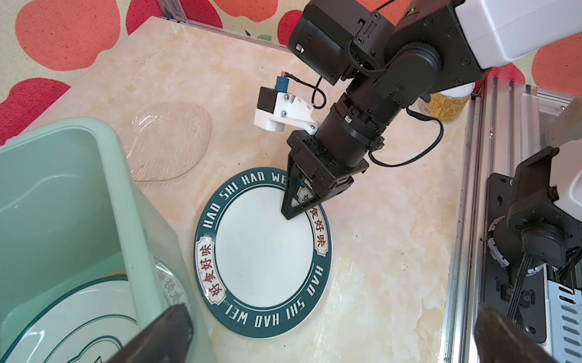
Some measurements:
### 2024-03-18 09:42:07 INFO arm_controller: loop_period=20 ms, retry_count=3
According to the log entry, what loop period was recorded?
20 ms

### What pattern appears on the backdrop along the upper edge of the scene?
The backdrop bears large rounded shapes in red and orange tones on a pale ground.

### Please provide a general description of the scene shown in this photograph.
A black and white robotic arm reaches over a pale, stone-patterned tabletop. A pale green bin stands on the left, and a transparent round item lies on the table near it. Metal rails and further robotic equipment are visible on the right.

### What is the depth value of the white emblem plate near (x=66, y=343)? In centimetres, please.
36.0 cm

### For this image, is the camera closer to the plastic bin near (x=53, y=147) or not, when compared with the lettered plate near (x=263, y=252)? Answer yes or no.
yes

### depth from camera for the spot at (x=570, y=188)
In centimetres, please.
22.0 cm

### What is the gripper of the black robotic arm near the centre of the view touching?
The rim of a plate

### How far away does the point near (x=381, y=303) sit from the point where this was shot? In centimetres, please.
36.1 cm

